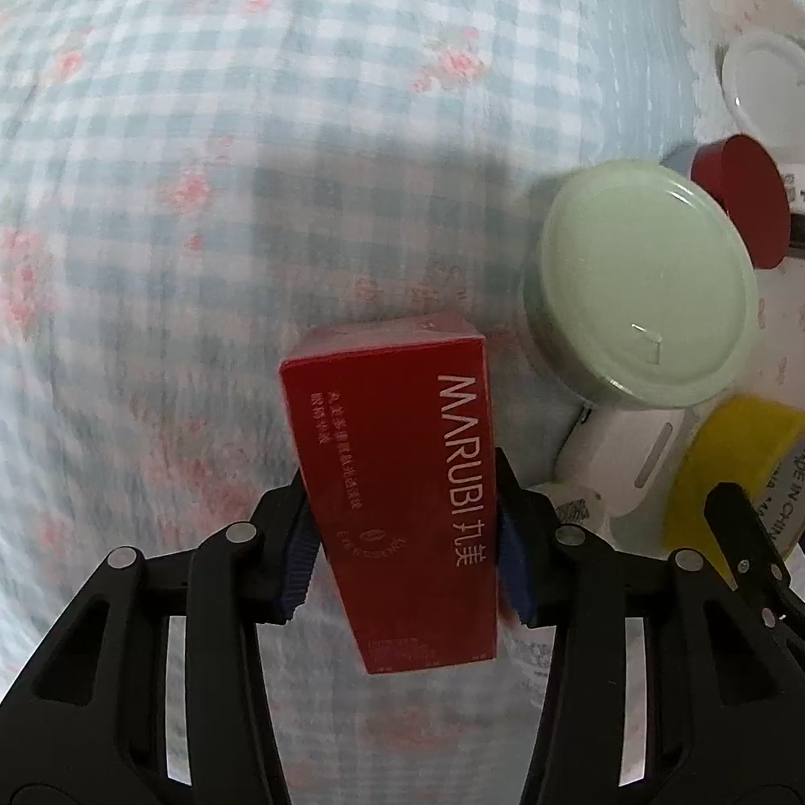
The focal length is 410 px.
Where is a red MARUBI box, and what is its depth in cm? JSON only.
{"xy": [399, 471], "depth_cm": 8.7}
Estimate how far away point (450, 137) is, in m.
0.123
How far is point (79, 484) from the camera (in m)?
0.117
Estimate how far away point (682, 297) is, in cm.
10.1
